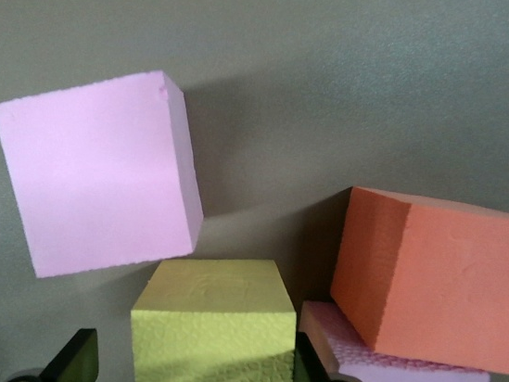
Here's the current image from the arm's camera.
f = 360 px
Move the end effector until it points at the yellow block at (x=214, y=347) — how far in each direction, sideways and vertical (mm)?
That's 10 mm to the right and 18 mm up.

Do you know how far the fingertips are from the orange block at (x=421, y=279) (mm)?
My estimate: 100 mm.

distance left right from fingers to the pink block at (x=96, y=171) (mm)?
Roughly 30 mm to the left.

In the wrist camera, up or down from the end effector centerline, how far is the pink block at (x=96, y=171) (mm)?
You need 81 mm up.

